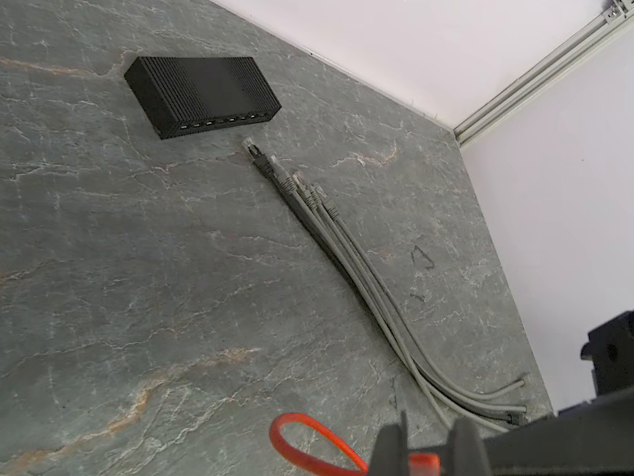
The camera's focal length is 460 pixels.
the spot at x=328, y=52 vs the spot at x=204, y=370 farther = spot at x=328, y=52
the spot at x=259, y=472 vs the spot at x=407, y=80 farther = spot at x=407, y=80
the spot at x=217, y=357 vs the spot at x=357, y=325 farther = spot at x=357, y=325
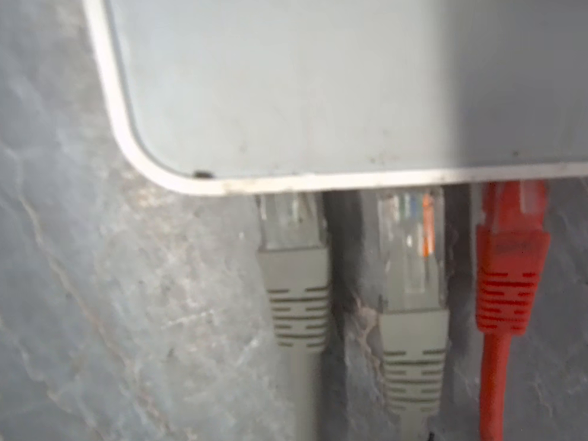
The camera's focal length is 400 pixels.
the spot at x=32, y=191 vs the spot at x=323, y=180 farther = spot at x=32, y=191
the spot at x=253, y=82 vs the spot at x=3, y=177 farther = spot at x=3, y=177
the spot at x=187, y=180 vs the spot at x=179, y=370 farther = spot at x=179, y=370
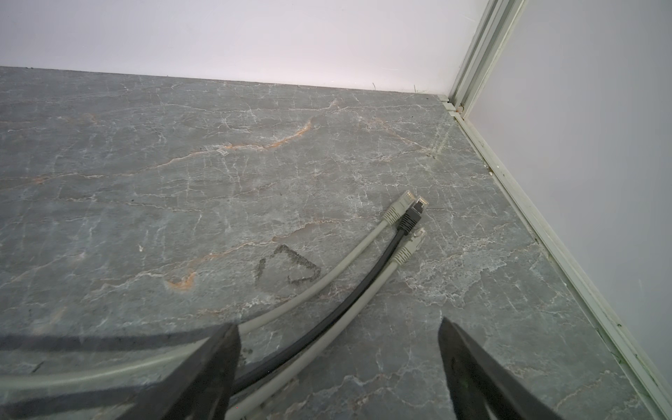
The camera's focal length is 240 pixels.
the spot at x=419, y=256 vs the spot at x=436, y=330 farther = spot at x=419, y=256
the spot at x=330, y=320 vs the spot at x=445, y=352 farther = spot at x=330, y=320
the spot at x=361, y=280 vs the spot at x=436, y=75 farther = spot at x=436, y=75
